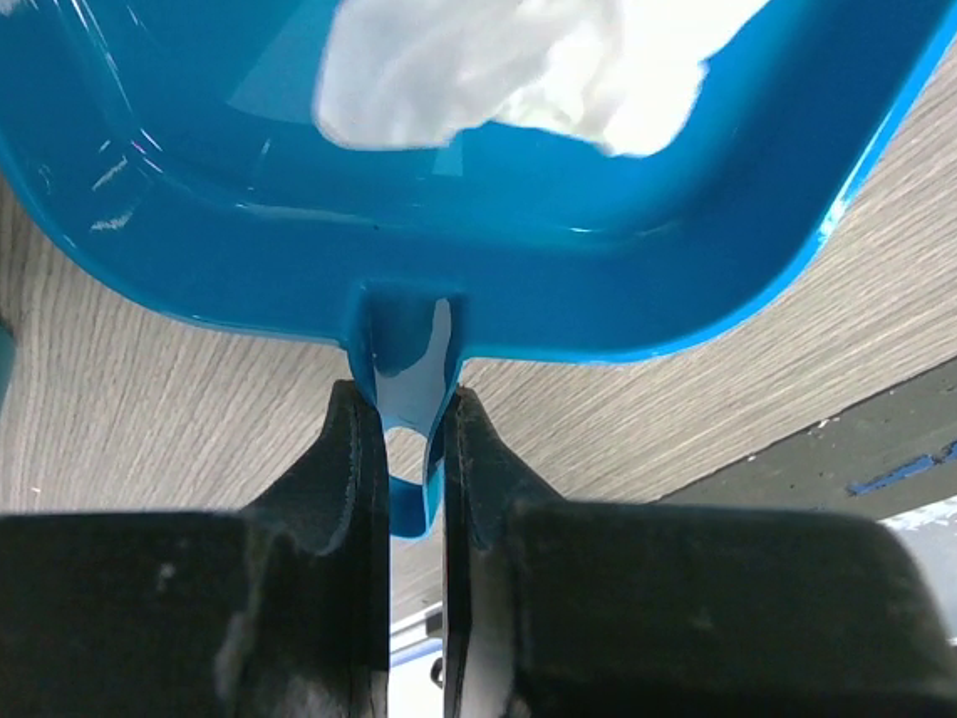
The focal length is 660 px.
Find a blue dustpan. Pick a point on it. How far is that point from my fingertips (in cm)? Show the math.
Where the fingertips would meet: at (415, 400), depth ≈ 14.9 cm
Blue dustpan: at (133, 54), depth ≈ 9.9 cm
Forward = object depth - fingertip depth = 9.9 - 14.9 = -5.0 cm
Right of the fingertips ≈ -4.2 cm
Down from the fingertips ≈ -5.8 cm
Total distance = √(forward² + right² + down²) = √((-5.0)² + (-4.2)² + (-5.8)²) = 8.7 cm
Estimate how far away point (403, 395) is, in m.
0.126
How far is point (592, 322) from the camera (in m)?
0.112
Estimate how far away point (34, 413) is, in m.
0.187
